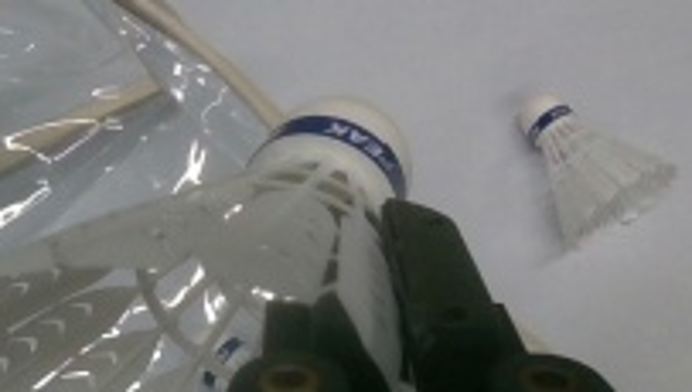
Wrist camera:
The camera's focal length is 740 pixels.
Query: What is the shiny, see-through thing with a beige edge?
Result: A clear plastic bag
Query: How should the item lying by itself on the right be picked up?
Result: Grip it gently by its firm rounded tip so the delicate skirt doesn't get bent.
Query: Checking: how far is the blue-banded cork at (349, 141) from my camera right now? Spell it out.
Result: Fifteen centimetres.
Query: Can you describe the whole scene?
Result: A dark gripper is close to a white shuttlecock with a blue band, next to a shiny clear plastic bag with beige trim. Another white shuttlecock lies on its own to the right on a plain pale surface.
